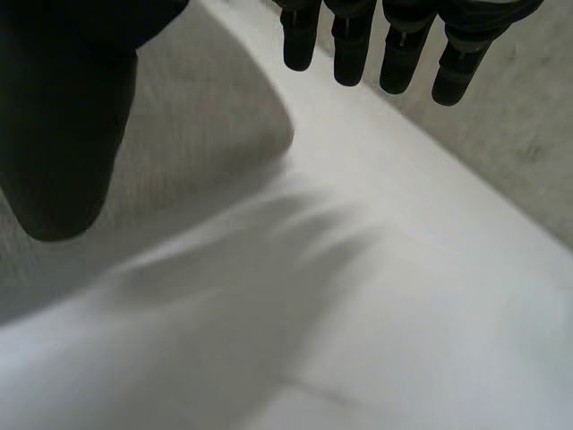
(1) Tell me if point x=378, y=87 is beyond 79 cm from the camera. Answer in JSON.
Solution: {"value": false}
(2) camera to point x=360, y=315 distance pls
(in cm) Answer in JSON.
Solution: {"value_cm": 19.9}
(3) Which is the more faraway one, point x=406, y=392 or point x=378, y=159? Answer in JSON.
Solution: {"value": "point x=378, y=159"}
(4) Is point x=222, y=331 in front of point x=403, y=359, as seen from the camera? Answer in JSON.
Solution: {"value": true}
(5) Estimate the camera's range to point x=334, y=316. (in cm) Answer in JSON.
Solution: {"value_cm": 19.0}
